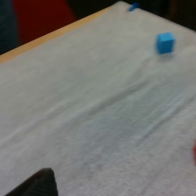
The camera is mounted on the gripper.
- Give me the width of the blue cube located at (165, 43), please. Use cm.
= 4.7
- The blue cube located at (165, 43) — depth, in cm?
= 64.8
